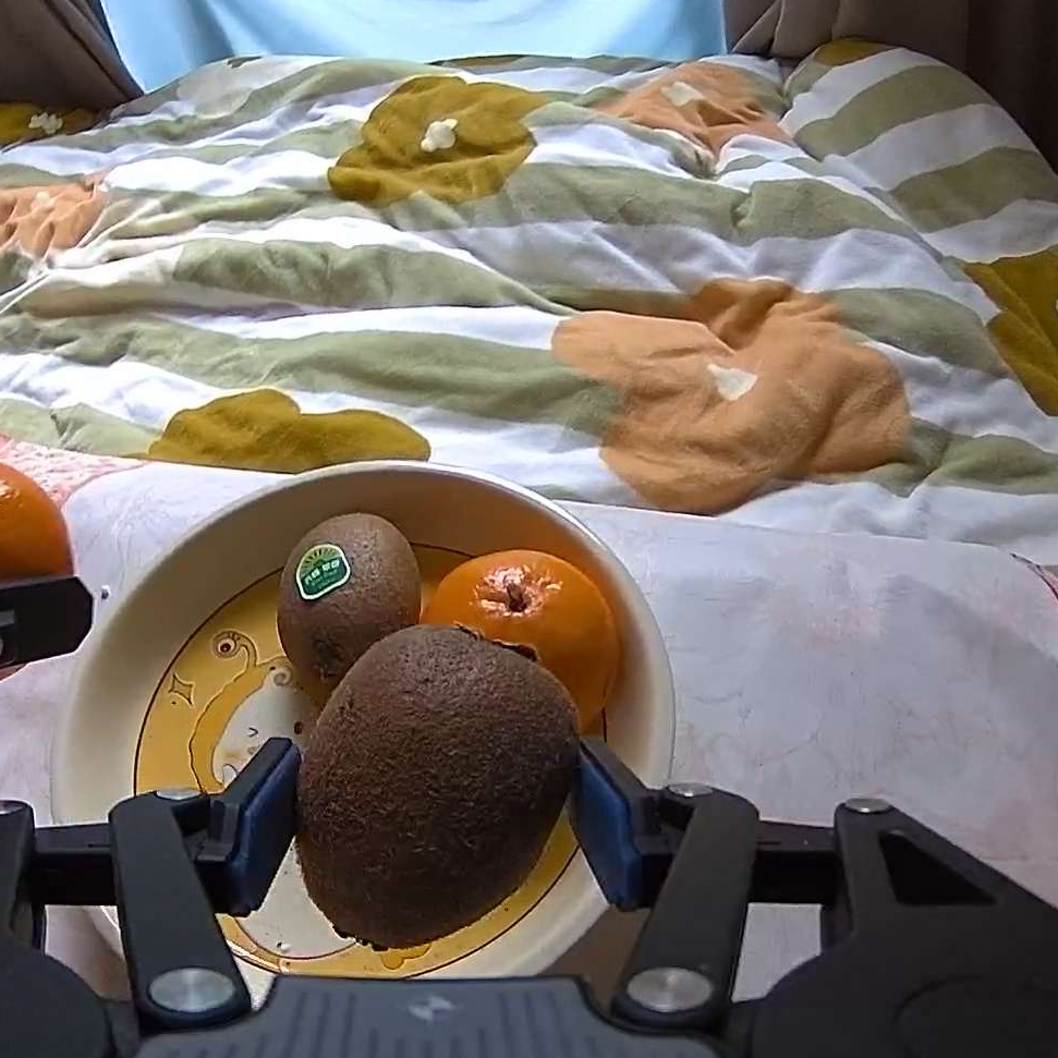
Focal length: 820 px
A gripper closing on the brown kiwi seen at column 436, row 775 needs an opening of about 0.041 meters.
Measured from the camera, the brown kiwi seen at column 436, row 775 is 0.118 meters away.
Comparing how far the flowered quilt seen at column 817, row 298 and the green sticker seen at column 320, row 568 are from the camera, the farther is the flowered quilt.
